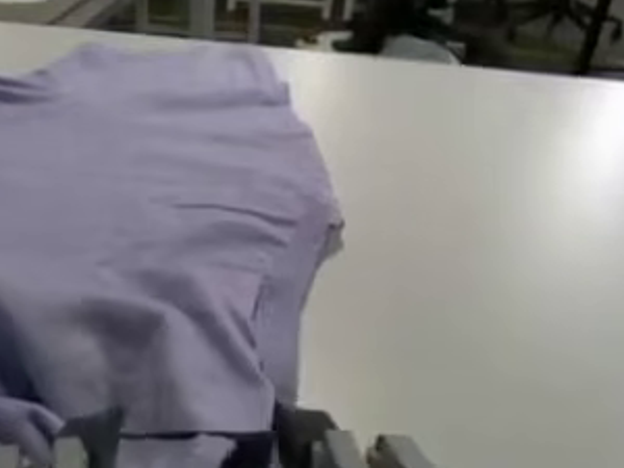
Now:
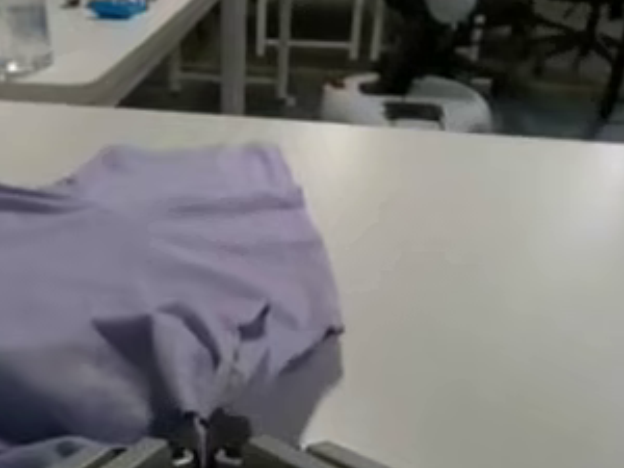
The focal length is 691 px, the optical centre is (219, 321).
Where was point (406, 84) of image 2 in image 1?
[379, 42]
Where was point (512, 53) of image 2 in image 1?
[487, 17]
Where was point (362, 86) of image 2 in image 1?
[335, 43]
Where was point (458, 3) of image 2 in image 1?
out of view
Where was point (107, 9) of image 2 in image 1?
out of view
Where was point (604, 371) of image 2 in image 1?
[613, 317]
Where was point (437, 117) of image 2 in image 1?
hidden
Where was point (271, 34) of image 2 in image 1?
out of view
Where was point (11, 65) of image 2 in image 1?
out of view
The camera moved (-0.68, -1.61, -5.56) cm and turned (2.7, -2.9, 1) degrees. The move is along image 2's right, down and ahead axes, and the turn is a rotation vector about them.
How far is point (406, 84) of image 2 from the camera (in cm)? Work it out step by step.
Same point in image 1: (379, 42)
Lens distortion: small
Without the rotation = (379, 42) rotated by (-2.7, 2.9, -1) degrees = (408, 73)
Parallax in y = 73 - 84 = -11 px
Pixels from centre = 73 - 321 = -248 px
Depth = (focal length * move down - pixels from centre * move ahead) / parallax = (691 * (-1.61) - (-248) * (-5.56)) / (-11) = (-1112.51 - 1378.88) / (-11) = -2491.39 / (-11) = 226.5 cm
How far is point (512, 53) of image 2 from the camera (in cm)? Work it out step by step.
Same point in image 1: (487, 17)
Lens distortion: small
Without the rotation = (487, 17) rotated by (-2.7, 2.9, -1) degrees = (517, 44)
Parallax in y = 44 - 53 = -9 px, too small to triangulate
Depth ~ 346.3 cm
